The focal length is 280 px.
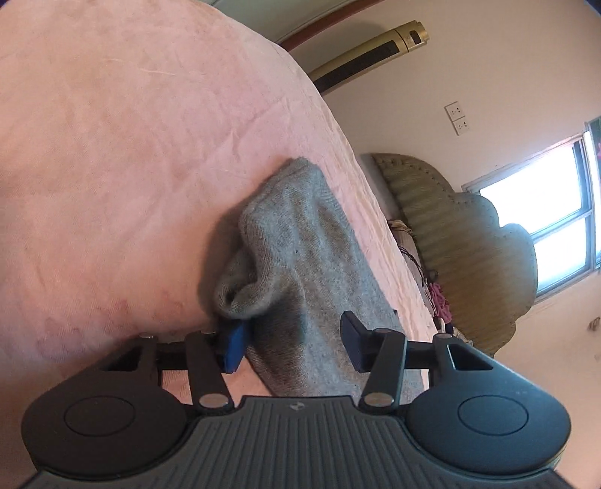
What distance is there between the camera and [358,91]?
1210 mm

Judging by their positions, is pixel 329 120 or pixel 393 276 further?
pixel 329 120

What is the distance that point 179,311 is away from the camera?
0.390 feet

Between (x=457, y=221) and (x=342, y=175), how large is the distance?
3.964 feet

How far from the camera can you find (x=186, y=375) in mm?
107

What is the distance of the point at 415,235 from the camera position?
4.836ft

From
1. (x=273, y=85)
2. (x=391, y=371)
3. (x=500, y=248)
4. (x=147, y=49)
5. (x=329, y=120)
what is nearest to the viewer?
(x=391, y=371)

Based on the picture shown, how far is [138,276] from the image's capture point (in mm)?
107

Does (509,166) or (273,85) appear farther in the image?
(509,166)

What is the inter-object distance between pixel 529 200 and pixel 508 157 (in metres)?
0.326

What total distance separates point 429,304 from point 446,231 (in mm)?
454

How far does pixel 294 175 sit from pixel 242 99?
99 millimetres

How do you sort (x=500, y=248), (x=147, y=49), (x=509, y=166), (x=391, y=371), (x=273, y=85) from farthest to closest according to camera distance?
(x=500, y=248)
(x=509, y=166)
(x=273, y=85)
(x=147, y=49)
(x=391, y=371)

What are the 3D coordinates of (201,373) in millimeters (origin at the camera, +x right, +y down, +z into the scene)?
(-27, 35, 72)

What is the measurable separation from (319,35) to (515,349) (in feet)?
8.351

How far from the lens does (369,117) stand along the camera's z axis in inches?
49.77

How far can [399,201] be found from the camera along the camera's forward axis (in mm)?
1412

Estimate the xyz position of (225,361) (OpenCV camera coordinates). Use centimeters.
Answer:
(-2.4, 3.9, 9.0)

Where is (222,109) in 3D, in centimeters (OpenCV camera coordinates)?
(-6.3, -12.1, 21.4)

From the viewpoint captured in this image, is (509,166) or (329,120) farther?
(509,166)

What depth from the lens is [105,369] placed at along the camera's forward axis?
6.9 centimetres

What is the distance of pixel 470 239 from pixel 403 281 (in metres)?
1.117

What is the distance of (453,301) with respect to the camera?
1.599 m
